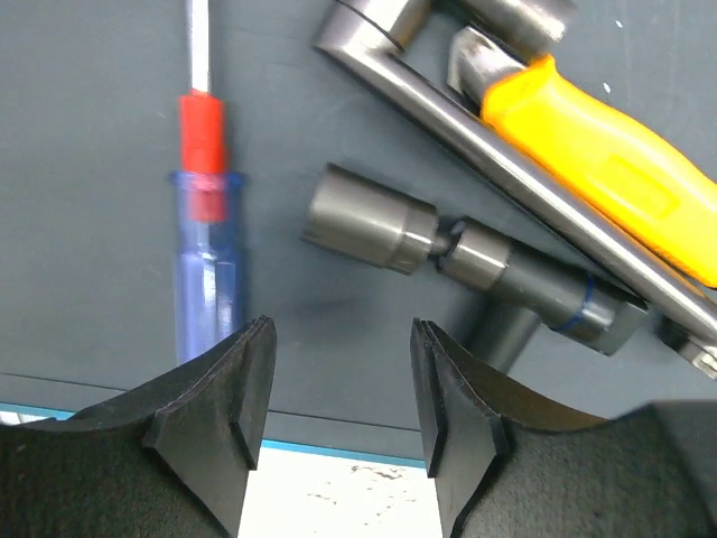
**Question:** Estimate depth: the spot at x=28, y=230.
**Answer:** 17.2 centimetres

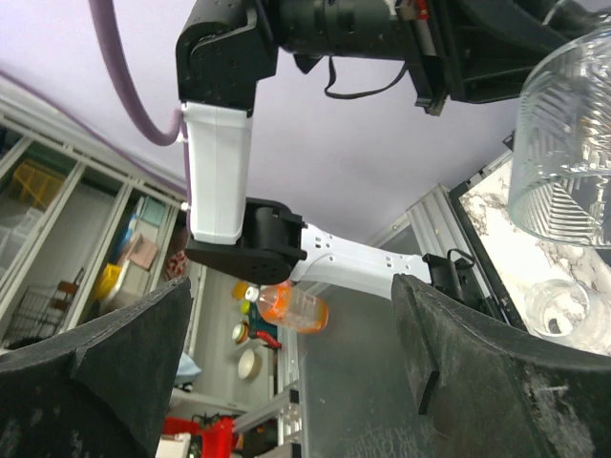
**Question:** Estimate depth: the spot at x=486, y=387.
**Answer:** 7.4 centimetres

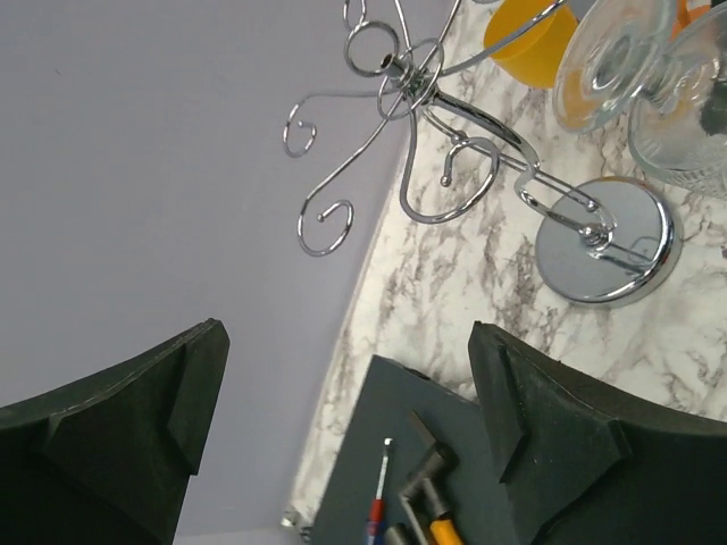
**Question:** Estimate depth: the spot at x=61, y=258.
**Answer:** 53.1 centimetres

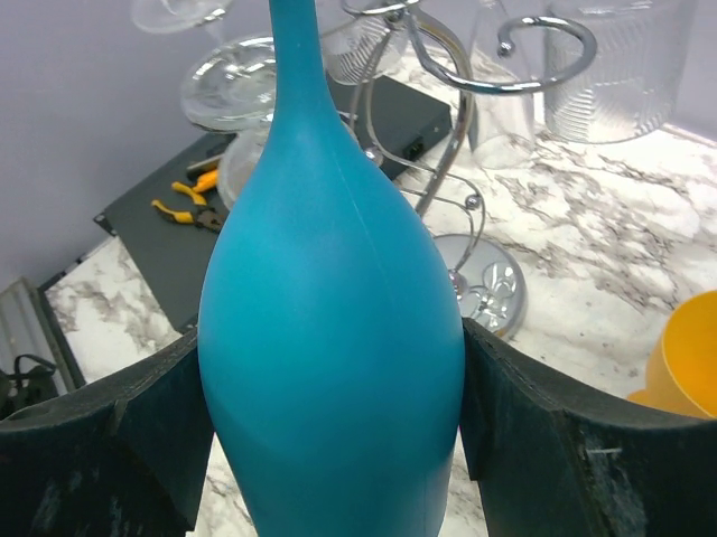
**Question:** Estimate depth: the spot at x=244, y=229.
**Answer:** 9.0 centimetres

